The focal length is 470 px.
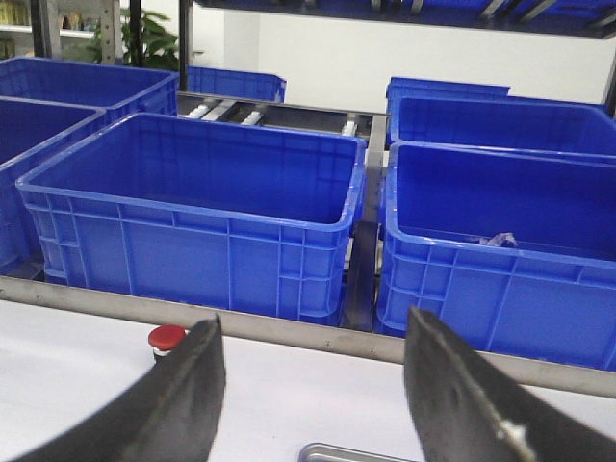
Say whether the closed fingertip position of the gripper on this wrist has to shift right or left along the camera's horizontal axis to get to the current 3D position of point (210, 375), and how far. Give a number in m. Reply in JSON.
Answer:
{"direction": "left", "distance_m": 0.023}

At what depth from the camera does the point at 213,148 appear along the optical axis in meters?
0.85

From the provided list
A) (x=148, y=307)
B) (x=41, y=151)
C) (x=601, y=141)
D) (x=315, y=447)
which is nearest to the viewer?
(x=315, y=447)

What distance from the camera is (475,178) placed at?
2.609 ft

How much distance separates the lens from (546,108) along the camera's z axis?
3.360ft

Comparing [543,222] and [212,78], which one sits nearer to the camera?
[543,222]

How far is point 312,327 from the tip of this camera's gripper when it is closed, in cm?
50.1

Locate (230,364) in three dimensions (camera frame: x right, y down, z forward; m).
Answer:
(-0.091, 0.175, 0.578)

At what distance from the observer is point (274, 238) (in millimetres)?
561

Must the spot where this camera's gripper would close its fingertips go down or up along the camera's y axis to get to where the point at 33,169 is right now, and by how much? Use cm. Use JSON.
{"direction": "up", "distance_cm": 10.4}

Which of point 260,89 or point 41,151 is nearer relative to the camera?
point 41,151

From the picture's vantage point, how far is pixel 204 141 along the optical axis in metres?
0.85

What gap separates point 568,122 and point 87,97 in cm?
112.3

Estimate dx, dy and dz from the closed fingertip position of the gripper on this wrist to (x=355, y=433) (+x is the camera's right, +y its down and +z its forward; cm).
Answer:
(4.9, 18.8, 37.5)

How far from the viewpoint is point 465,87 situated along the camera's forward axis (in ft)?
5.51

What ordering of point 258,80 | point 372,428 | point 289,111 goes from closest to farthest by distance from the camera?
point 372,428, point 289,111, point 258,80

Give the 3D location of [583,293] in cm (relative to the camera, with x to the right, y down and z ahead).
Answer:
(30.5, 8.0, 52.4)

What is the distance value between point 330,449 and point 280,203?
48.8 cm

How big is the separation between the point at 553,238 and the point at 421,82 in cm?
105.5

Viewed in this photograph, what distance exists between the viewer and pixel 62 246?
2.064 ft

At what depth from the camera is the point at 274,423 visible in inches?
19.53

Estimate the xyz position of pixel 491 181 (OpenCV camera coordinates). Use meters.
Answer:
(0.310, -0.064, 0.793)

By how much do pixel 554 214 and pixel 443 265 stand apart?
374 millimetres

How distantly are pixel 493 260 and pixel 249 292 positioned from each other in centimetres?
29.7

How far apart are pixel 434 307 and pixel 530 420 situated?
52.2cm

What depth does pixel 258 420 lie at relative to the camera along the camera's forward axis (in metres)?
0.50

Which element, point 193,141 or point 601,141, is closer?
point 193,141
